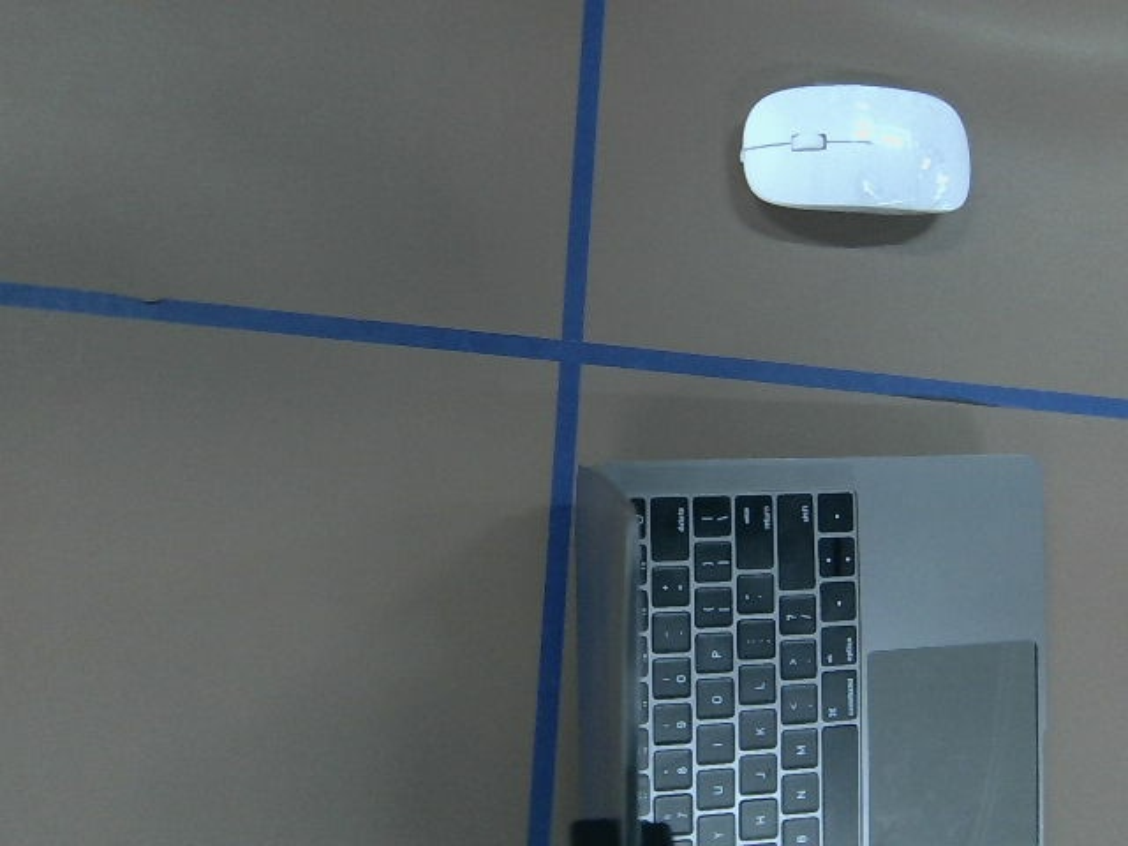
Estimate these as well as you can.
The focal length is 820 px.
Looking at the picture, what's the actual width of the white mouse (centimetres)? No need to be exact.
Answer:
approx. 6 cm
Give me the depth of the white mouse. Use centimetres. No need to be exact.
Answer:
approx. 37 cm
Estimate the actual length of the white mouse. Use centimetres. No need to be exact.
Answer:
approx. 11 cm
